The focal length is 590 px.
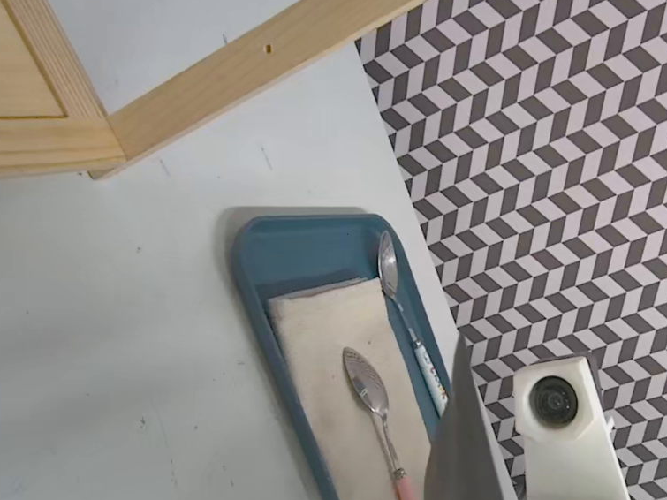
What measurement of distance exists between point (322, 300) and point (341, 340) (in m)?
0.03

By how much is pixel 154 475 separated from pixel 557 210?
0.49m

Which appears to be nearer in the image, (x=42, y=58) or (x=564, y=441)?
(x=564, y=441)

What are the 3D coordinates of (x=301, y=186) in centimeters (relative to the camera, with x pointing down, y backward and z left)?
(-4.4, -51.7, 1.9)

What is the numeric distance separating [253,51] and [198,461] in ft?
0.63

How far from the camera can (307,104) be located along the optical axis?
0.57 metres

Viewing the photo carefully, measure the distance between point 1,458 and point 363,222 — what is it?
0.35 m

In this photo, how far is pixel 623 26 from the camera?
58.3cm

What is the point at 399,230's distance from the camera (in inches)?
26.07

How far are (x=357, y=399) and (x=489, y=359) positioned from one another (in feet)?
0.99

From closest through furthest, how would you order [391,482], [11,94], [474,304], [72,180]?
[11,94]
[72,180]
[391,482]
[474,304]

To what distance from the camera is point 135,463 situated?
0.30m

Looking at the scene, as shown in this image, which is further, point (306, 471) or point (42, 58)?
point (306, 471)

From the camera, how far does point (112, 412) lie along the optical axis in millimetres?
307

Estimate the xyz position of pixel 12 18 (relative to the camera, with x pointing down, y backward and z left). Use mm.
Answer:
(-88, -323, 129)

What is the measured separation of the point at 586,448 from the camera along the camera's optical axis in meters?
0.23

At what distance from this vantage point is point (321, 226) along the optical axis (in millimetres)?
496

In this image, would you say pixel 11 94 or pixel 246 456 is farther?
pixel 246 456

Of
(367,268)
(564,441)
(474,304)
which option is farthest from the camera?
(474,304)

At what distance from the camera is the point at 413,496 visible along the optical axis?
45.4 centimetres

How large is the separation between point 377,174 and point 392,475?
31.8 cm

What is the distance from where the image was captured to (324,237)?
50.4 centimetres

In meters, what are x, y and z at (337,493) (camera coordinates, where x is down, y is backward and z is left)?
(0.152, -0.388, -0.002)
